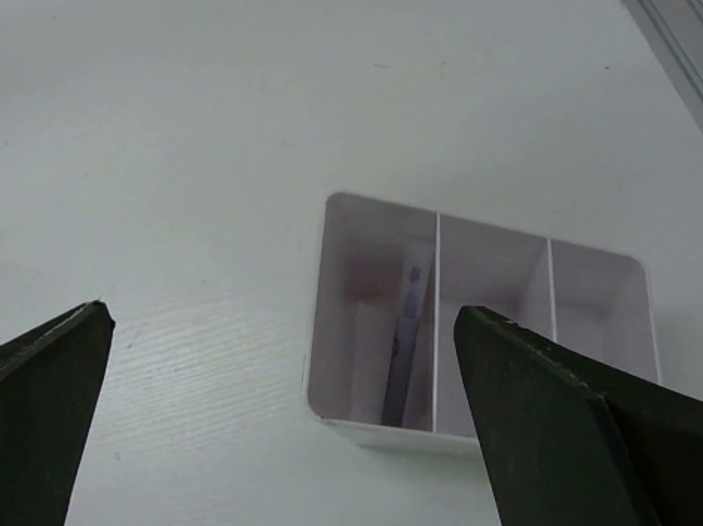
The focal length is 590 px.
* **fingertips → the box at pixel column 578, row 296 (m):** 0.23
